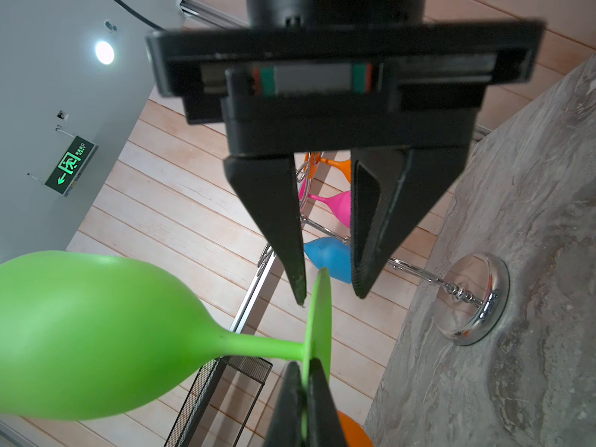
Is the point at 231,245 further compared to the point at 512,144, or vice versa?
the point at 231,245

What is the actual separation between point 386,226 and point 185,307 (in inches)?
3.99

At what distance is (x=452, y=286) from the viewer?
15.83 inches

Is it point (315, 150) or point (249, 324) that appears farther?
point (249, 324)

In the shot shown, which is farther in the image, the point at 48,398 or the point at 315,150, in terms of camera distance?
the point at 48,398

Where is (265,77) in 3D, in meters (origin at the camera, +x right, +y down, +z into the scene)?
(-0.008, -0.033, 0.062)

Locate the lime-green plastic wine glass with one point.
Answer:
(69, 336)

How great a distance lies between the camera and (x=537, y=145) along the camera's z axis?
16.21 inches

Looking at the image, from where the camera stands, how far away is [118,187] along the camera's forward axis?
0.776m

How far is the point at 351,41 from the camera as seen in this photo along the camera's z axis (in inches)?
2.29

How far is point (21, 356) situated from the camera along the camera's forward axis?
0.104 m

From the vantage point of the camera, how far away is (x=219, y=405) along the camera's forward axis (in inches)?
25.28

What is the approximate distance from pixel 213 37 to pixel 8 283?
0.488 feet

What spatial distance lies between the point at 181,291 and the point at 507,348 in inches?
14.89

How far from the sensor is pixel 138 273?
0.422 feet

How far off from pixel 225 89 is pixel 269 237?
4.5 centimetres

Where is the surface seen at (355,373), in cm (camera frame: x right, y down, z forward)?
(14.7, 35.8, 62.5)

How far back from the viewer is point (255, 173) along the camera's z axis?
2.74 inches
